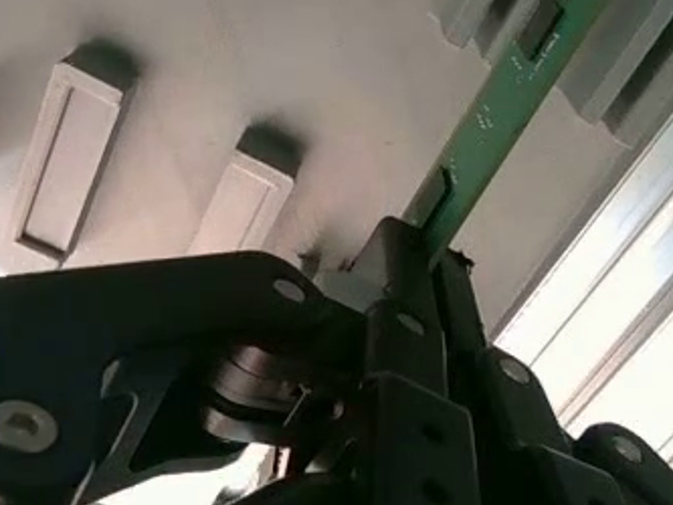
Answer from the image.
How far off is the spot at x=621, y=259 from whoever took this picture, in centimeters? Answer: Roughly 23.2 centimeters
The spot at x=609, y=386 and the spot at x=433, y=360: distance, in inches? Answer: Roughly 6.2 inches
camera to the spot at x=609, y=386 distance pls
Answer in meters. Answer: Roughly 0.253 meters
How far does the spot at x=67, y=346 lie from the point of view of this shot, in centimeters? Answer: Roughly 8.6 centimeters
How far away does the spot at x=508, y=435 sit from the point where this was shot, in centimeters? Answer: Roughly 11.0 centimeters
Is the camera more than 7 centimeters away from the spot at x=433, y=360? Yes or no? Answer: Yes
